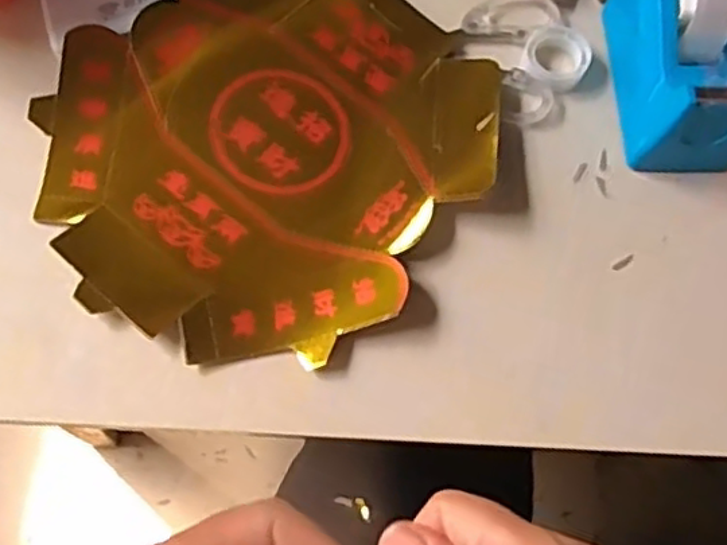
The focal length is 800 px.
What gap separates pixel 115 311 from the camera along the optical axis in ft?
1.28

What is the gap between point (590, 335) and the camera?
40.8cm

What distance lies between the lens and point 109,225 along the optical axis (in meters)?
0.41

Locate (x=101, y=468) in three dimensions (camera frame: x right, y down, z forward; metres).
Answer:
(-0.291, 0.216, 0.866)

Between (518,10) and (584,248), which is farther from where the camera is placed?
(518,10)

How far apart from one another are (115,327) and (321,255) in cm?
11.0

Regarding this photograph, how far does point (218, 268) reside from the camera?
1.326ft

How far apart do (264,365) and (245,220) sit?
0.08 metres

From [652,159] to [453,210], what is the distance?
108mm

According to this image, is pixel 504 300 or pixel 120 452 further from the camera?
pixel 120 452

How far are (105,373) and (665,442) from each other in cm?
26.9

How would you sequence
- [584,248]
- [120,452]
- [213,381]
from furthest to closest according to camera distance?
[120,452] > [584,248] > [213,381]

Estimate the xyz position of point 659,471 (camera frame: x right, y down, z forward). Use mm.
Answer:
(321, 218, 914)

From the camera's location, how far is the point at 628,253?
16.68 inches

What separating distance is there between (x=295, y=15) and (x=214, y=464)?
22.50 inches

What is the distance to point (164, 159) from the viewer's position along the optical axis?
42.4cm

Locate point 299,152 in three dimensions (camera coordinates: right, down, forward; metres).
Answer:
(-0.036, -0.066, 0.430)

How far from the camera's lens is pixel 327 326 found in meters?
0.39

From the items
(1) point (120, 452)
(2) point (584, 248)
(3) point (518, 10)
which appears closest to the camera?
(2) point (584, 248)

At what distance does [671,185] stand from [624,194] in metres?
0.03

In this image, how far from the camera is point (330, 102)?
0.44 metres

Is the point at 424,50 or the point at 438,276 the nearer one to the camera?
the point at 438,276

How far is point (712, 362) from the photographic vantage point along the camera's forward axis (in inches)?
15.91
